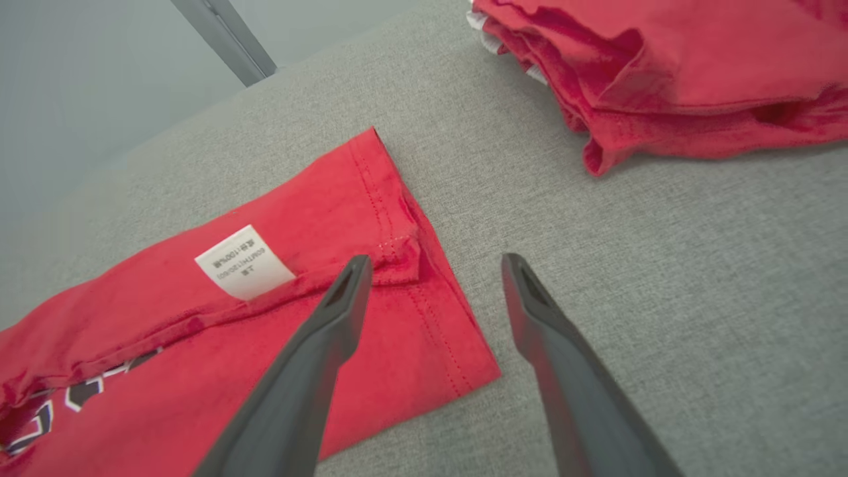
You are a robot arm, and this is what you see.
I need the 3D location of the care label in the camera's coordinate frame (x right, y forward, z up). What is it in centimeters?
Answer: (-7.5, 13.7, -1.0)
